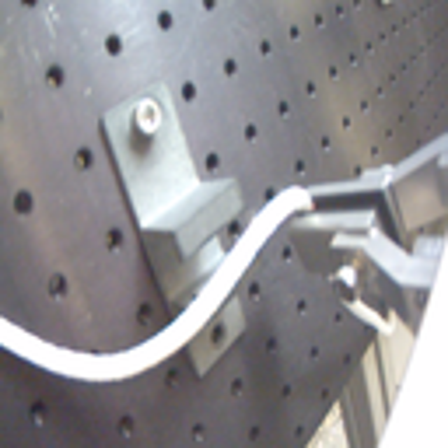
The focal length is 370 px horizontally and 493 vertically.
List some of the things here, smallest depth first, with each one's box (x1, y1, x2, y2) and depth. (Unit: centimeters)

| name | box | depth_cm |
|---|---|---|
| gray metal bracket | [102, 84, 245, 374] | 12.3 |
| silver metal screw | [133, 98, 161, 136] | 13.0 |

